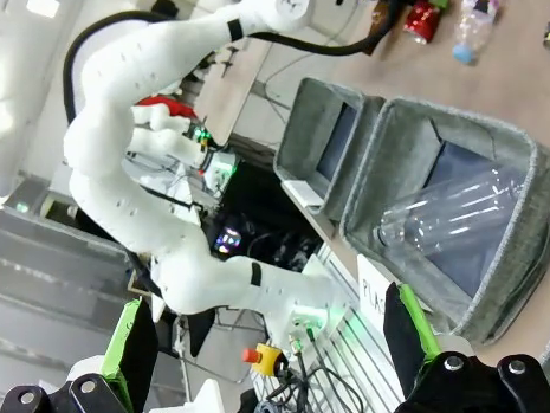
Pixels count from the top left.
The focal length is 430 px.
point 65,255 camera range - 4.705m
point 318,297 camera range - 0.966m
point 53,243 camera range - 4.771m
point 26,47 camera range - 3.994m
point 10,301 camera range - 3.822m
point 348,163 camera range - 0.688m
